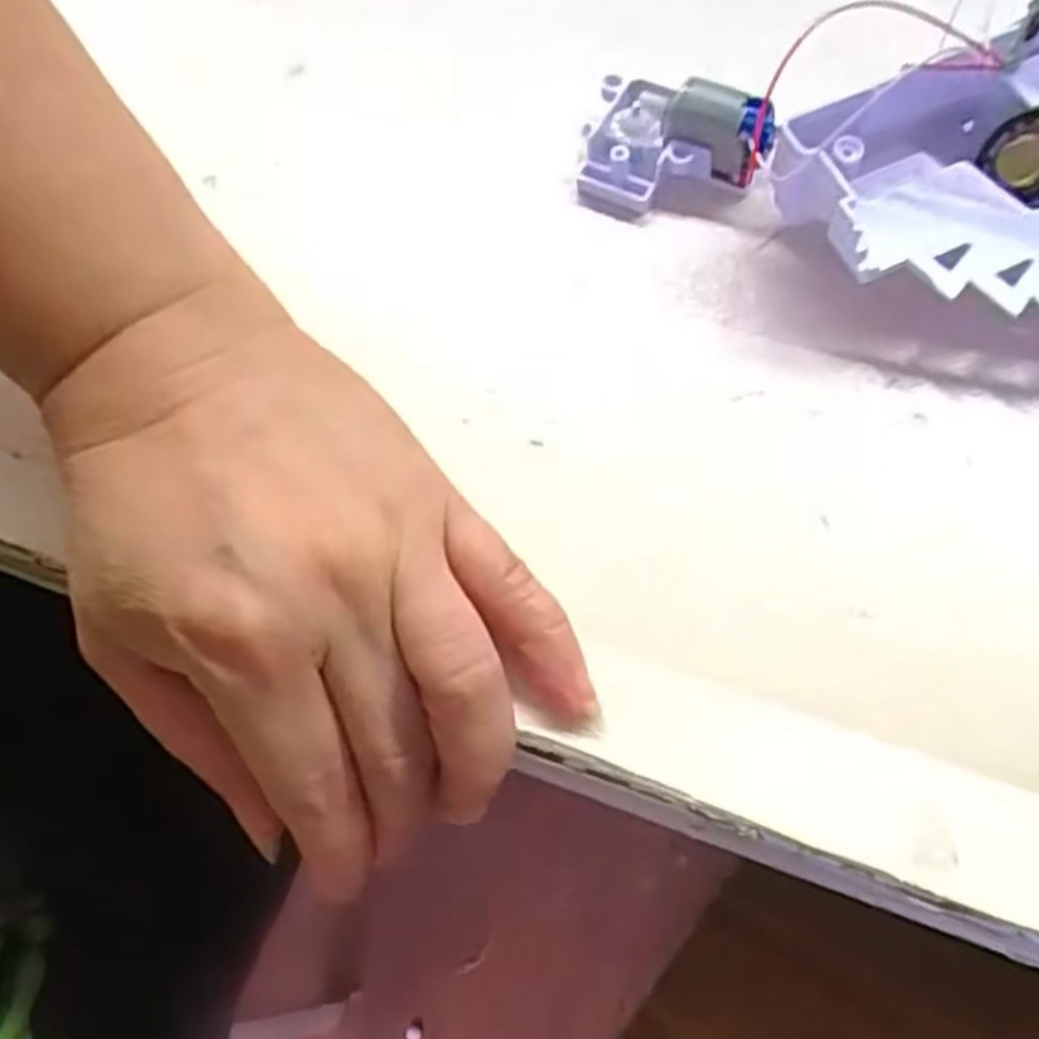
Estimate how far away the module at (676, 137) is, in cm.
25.0
